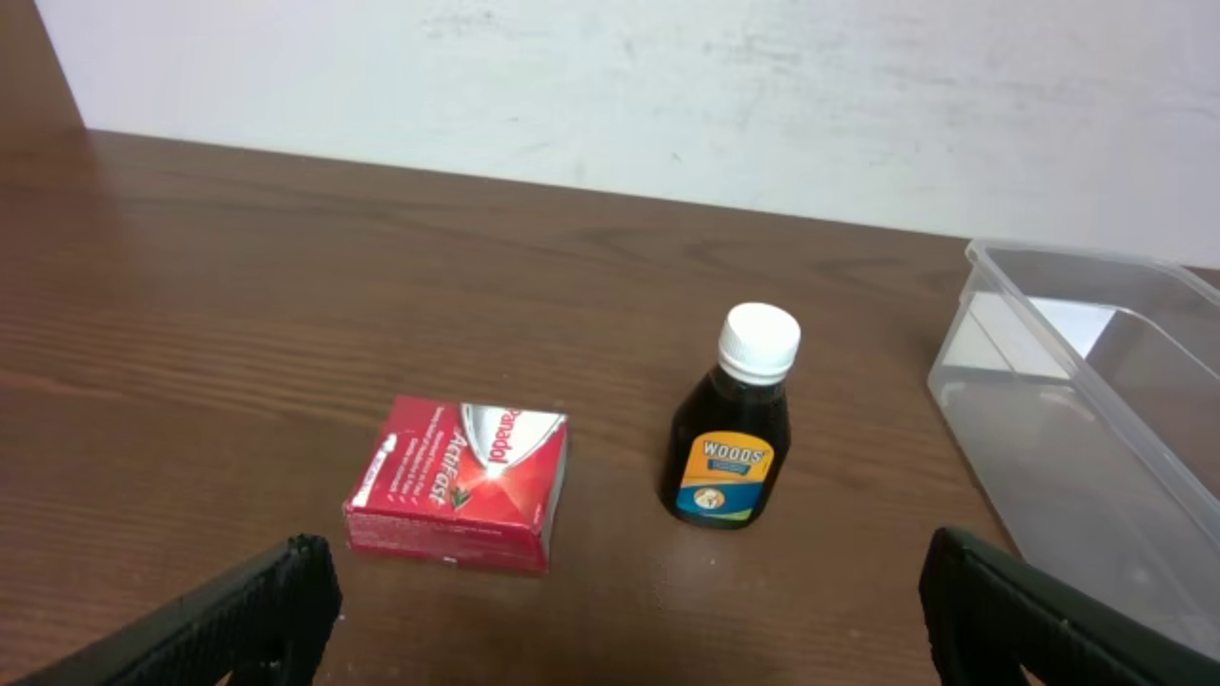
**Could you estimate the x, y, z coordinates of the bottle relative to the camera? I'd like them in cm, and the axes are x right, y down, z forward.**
(4.9, 3.9, 26.2)

